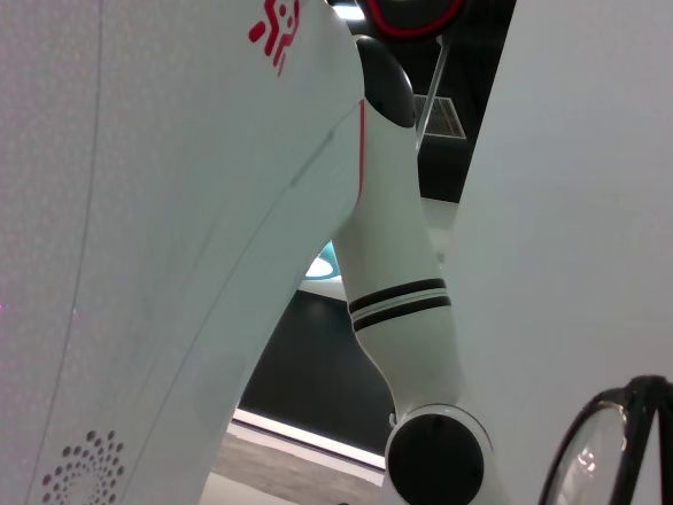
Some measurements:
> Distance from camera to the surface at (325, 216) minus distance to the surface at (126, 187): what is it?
around 14.7 cm
